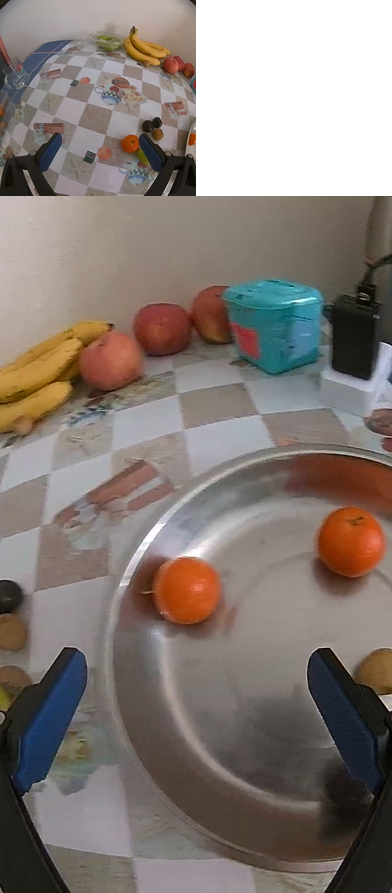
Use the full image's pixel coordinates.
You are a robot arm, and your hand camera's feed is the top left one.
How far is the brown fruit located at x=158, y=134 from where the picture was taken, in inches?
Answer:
6.3 in.
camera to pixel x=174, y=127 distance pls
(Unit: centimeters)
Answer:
I'd say 18.0 cm.
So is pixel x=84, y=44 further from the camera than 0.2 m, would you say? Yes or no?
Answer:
Yes
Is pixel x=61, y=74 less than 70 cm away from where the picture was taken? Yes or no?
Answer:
Yes
